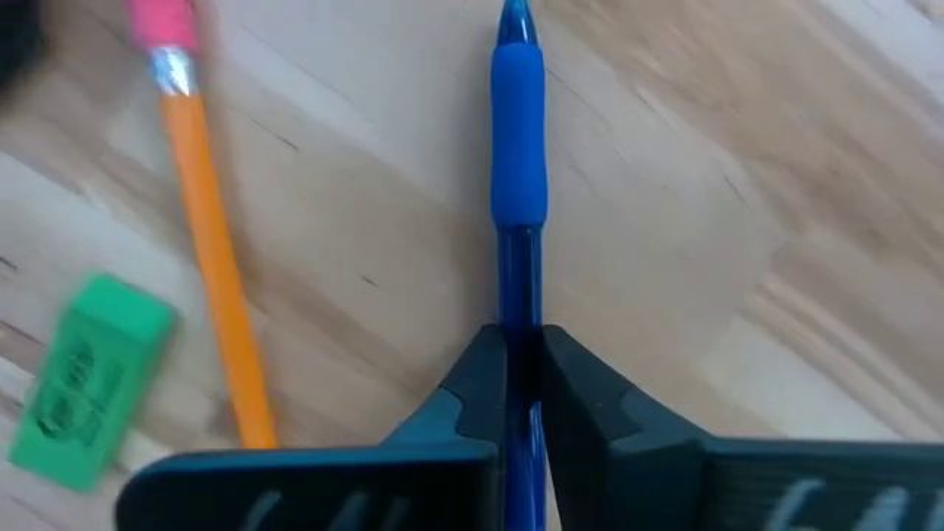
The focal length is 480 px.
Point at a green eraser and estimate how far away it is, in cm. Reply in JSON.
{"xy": [115, 322], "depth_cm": 9.6}
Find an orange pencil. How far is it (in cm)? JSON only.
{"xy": [179, 36], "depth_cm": 8.6}
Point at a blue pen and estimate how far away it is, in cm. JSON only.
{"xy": [519, 170], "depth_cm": 8.7}
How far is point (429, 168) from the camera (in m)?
0.097
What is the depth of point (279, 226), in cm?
9.8
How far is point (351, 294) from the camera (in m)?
0.102
